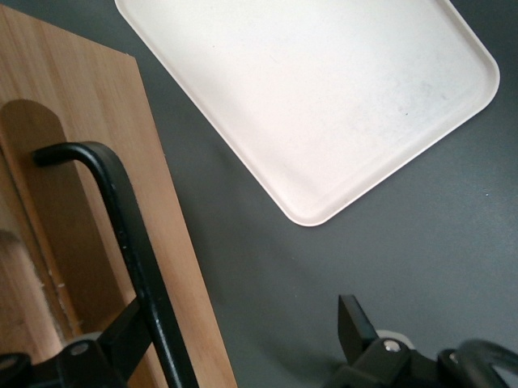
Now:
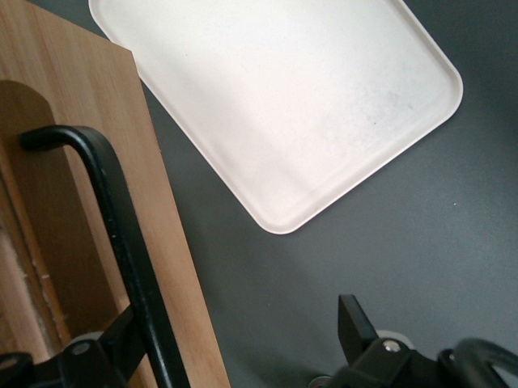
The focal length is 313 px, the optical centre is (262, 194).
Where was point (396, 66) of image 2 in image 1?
[430, 55]
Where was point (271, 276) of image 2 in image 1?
[298, 267]
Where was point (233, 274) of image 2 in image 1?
[260, 266]
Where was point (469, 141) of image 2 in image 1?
[504, 131]
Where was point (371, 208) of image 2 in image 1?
[401, 200]
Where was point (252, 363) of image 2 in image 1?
[278, 353]
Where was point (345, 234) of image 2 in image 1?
[374, 226]
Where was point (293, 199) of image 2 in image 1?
[322, 191]
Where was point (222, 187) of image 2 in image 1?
[249, 179]
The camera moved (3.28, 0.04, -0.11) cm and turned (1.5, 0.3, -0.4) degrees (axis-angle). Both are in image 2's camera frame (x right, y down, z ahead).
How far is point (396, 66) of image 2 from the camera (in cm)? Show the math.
Match in image 1: (430, 55)
Lens distortion: small
Without the rotation = (430, 55) rotated by (-1.5, -0.3, 0.4) degrees = (427, 66)
Disparity in x = 427 - 396 = 31 px
Pixels from centre = 427 - 262 = 165 px
Depth = (focal length × move right - pixels from centre × move ahead) / disparity = (313 × 3.28 - 165 × (-0.11)) / 31 = (1026.64 - (-18.15)) / 31 = 1044.79 / 31 = 33.7 cm
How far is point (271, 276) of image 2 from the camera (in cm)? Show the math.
Match in image 1: (298, 267)
Lens distortion: small
Without the rotation = (298, 267) rotated by (-1.5, -0.3, 0.4) degrees = (296, 276)
Disparity in x = 296 - 271 = 25 px
Pixels from centre = 296 - 262 = 34 px
Depth = (focal length × move right - pixels from centre × move ahead) / disparity = (313 × 3.28 - 34 × (-0.11)) / 25 = (1026.64 - (-3.74)) / 25 = 1030.38 / 25 = 41.2 cm
